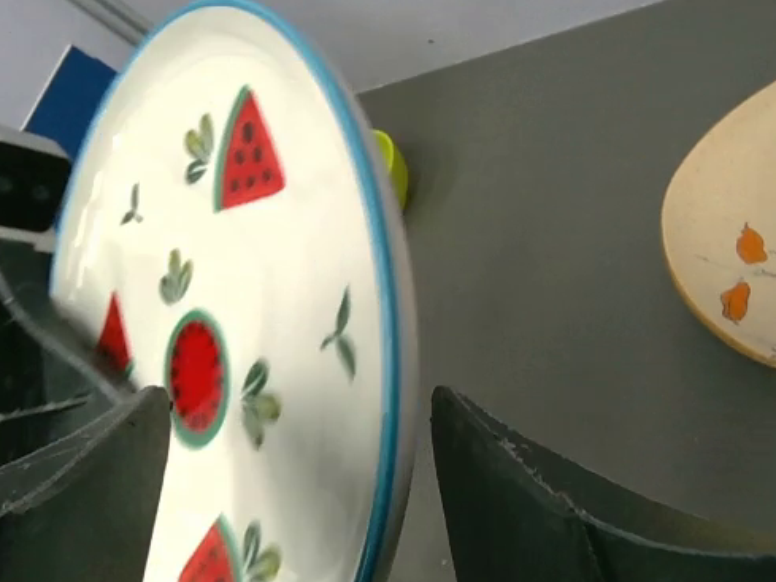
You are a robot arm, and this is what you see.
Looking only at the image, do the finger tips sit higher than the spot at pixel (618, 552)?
yes
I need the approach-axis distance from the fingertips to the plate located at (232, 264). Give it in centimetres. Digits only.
4.1
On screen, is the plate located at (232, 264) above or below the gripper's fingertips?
above
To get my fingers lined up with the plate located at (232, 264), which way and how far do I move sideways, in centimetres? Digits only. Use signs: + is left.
+1.9
